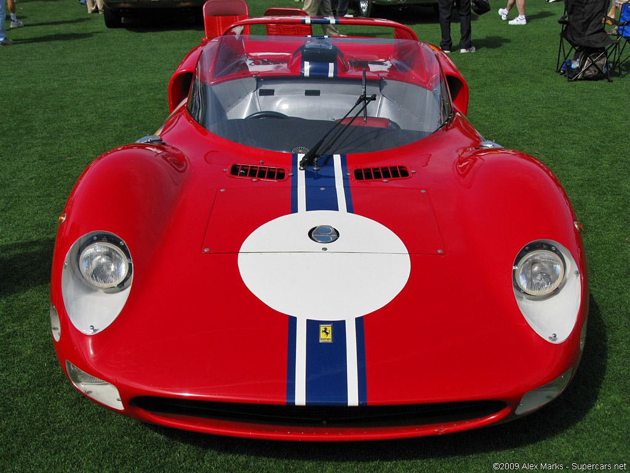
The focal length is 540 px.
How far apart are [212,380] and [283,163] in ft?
4.03

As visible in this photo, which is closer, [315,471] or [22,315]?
[315,471]

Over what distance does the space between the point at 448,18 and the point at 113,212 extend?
685cm

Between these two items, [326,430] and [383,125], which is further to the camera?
[383,125]

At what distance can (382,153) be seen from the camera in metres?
2.65

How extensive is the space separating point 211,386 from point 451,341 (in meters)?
0.78

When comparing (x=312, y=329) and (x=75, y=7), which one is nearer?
(x=312, y=329)

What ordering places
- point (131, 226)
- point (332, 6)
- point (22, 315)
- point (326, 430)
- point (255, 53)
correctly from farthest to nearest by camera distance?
1. point (332, 6)
2. point (255, 53)
3. point (22, 315)
4. point (131, 226)
5. point (326, 430)

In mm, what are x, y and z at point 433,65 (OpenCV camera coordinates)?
(717, -1033, 3246)

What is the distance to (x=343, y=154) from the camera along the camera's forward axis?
2.63 m

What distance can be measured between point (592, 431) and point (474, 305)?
2.29 ft

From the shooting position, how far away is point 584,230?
132 inches

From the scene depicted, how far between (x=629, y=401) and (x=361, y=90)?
2.07m

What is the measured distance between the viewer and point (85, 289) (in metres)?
1.91

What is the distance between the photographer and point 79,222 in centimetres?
204

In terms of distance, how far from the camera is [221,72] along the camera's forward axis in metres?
3.19

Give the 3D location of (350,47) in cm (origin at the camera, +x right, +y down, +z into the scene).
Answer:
(23, -121, 345)

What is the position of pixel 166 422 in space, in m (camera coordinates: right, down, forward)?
(-0.48, 0.60, 1.73)

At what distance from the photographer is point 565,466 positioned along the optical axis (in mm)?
1894

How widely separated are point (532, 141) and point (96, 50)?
21.1 ft

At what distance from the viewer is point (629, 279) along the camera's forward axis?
289 centimetres

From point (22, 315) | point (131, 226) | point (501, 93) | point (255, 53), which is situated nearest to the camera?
point (131, 226)

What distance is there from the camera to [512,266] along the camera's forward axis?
198 centimetres
